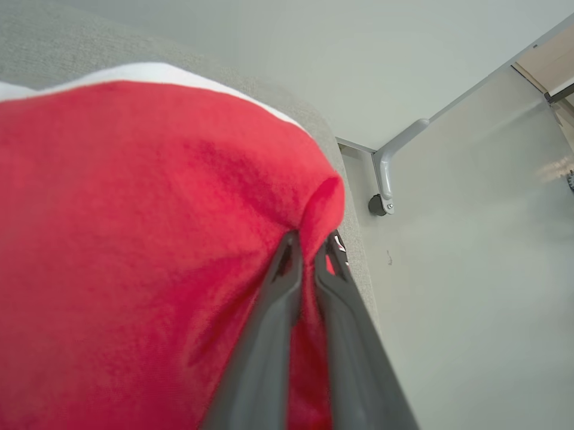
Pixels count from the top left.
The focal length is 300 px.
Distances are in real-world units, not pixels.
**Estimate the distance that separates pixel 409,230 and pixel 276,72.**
0.690 m

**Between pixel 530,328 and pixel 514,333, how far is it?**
0.154 m

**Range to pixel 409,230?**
1.004 m

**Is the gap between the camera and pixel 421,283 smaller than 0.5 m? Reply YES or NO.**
NO

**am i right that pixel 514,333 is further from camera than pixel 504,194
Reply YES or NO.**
NO

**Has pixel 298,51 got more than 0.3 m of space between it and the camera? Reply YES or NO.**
YES

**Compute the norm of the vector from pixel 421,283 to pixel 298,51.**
0.788 m

